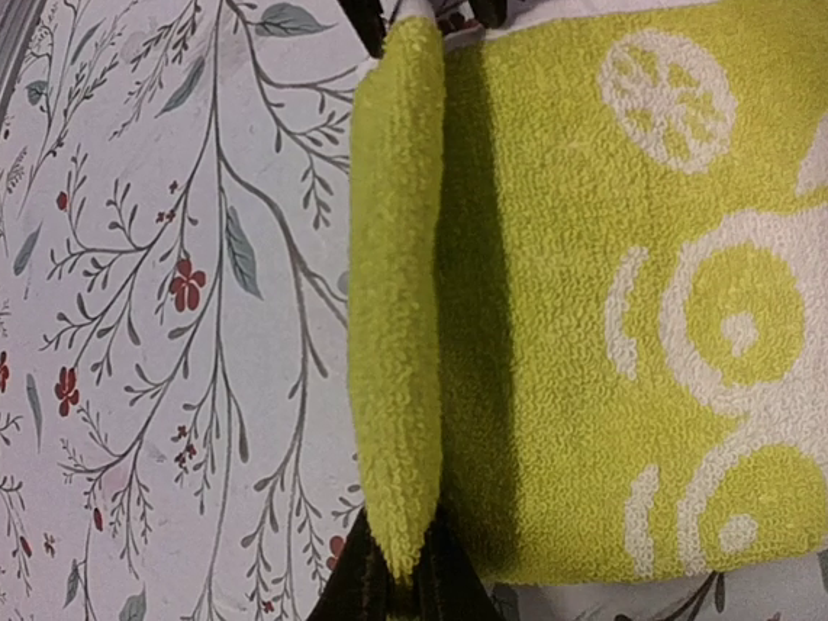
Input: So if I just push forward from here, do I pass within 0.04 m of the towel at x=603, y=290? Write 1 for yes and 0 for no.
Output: 0
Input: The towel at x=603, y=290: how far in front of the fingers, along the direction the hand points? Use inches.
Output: 0.5
